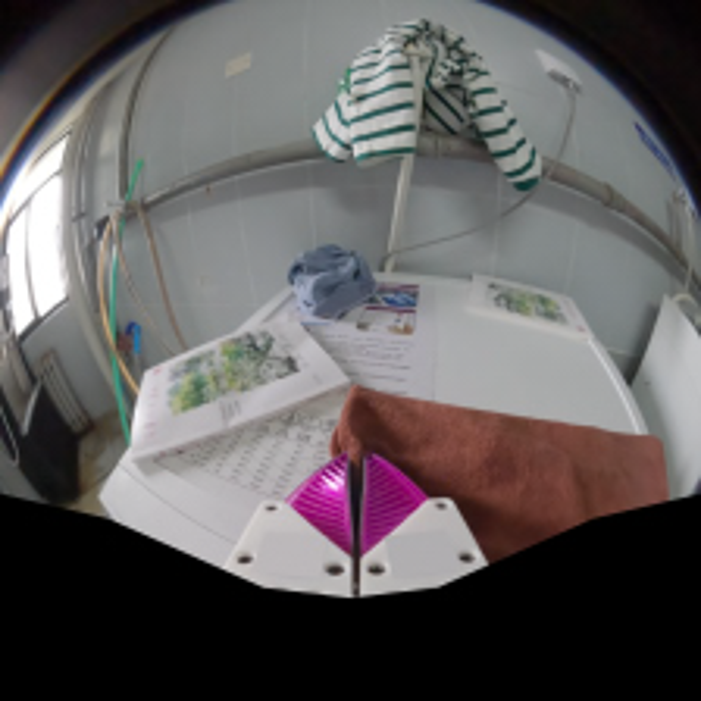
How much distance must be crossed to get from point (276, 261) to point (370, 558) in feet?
2.22

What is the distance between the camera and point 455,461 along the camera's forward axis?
0.563ft

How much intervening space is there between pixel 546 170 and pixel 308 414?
0.53m

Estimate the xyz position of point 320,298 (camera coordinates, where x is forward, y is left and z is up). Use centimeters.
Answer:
(40.5, 4.5, 7.6)

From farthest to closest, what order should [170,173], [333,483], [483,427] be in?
[170,173] > [483,427] > [333,483]

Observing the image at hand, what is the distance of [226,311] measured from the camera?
0.79 meters

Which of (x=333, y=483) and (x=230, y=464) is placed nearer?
(x=333, y=483)

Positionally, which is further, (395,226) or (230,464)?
(395,226)

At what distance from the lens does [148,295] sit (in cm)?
85.8

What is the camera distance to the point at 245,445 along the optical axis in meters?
0.21

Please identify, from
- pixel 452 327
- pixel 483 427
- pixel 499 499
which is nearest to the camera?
pixel 499 499

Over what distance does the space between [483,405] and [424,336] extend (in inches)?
5.24

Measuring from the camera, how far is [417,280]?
0.52 meters

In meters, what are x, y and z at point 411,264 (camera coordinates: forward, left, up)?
(0.554, -0.129, 0.181)

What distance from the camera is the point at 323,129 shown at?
0.36 m

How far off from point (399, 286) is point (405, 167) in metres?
0.22

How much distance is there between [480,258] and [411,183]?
208 millimetres

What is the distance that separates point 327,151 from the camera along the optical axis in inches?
14.49

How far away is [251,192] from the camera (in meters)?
0.56

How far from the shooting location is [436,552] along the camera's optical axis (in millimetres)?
65

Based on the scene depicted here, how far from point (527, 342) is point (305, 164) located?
553mm

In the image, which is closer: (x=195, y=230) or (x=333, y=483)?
(x=333, y=483)

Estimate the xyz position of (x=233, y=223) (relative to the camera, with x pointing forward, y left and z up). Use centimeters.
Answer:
(61.7, 30.9, 33.1)
